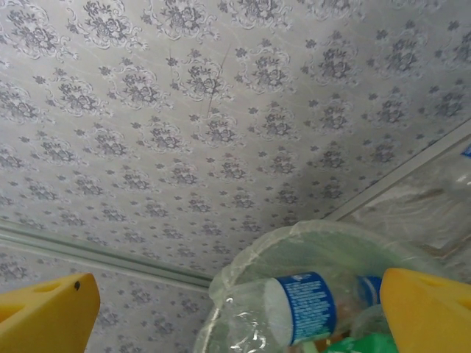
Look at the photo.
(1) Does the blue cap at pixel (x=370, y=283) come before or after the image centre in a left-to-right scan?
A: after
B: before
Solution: A
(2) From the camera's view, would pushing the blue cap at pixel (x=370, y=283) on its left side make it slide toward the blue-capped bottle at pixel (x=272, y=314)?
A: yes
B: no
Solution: B
